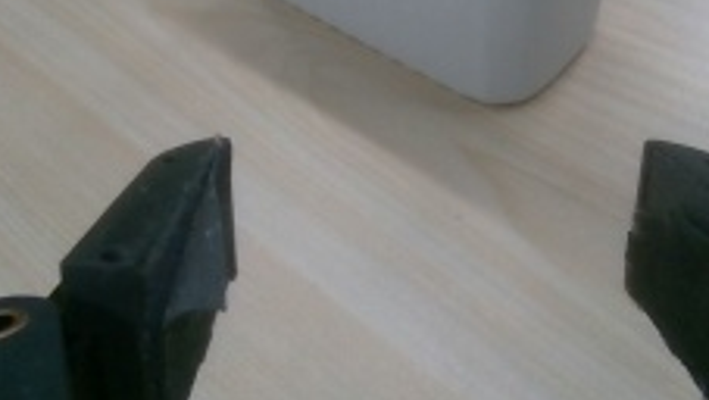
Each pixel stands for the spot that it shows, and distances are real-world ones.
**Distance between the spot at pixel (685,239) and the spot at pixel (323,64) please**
19.8 centimeters

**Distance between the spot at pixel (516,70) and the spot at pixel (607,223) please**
5.7 centimeters

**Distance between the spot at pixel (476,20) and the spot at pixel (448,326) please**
9.3 centimeters

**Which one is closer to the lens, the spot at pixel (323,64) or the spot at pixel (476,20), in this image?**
The spot at pixel (476,20)

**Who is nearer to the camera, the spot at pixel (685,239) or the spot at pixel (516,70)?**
The spot at pixel (685,239)

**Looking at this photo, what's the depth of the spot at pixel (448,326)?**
19.9 centimeters

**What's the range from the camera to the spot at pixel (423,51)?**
23.7 centimeters

